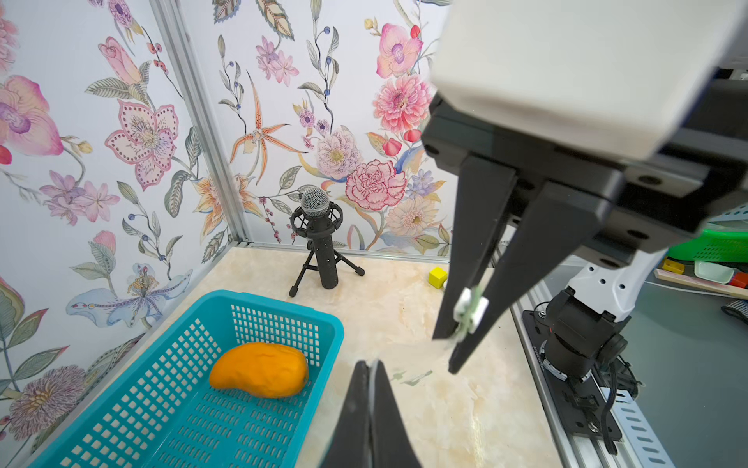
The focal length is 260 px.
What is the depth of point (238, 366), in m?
0.396
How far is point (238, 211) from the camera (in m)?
0.768
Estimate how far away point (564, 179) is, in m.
0.084
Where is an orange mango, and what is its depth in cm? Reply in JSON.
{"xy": [259, 371], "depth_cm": 38.5}
